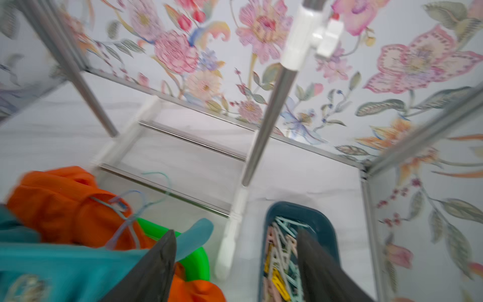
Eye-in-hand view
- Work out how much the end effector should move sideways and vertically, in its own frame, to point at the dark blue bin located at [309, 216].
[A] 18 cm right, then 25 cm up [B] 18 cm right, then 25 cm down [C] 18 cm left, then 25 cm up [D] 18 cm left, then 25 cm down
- [B]
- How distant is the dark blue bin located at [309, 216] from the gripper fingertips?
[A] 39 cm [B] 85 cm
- [A]
